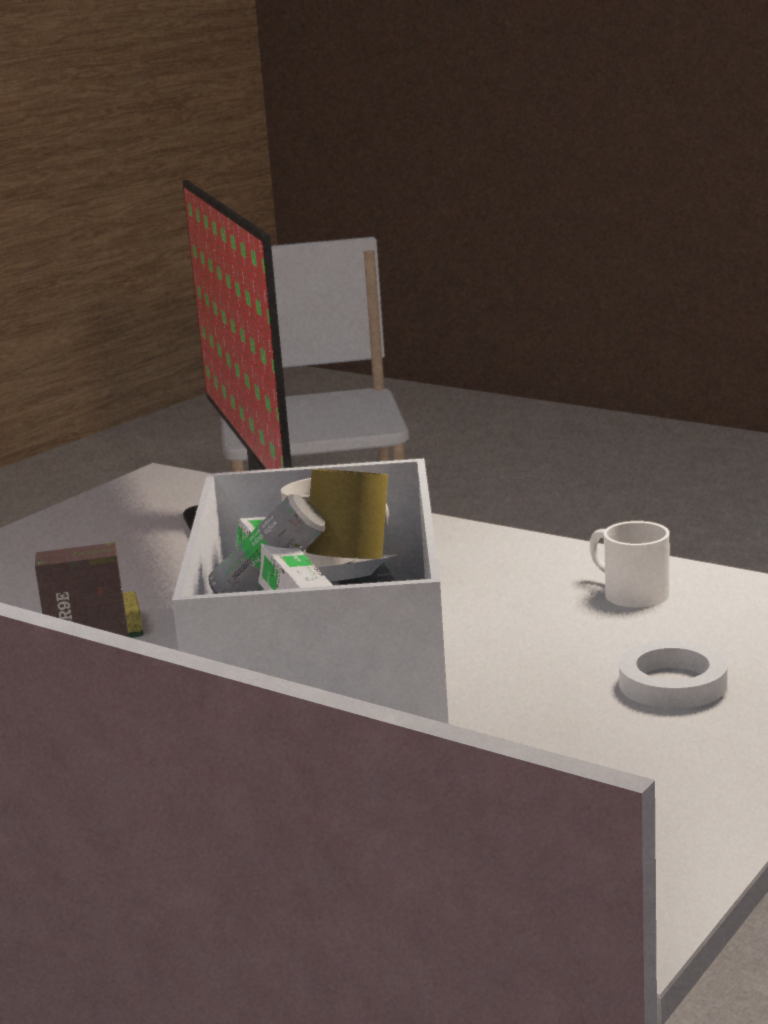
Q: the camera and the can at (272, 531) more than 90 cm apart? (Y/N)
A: Y
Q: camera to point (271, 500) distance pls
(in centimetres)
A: Around 186 cm.
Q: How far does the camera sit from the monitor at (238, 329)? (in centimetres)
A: That's 200 cm.
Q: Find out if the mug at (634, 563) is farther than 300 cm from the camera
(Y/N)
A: N
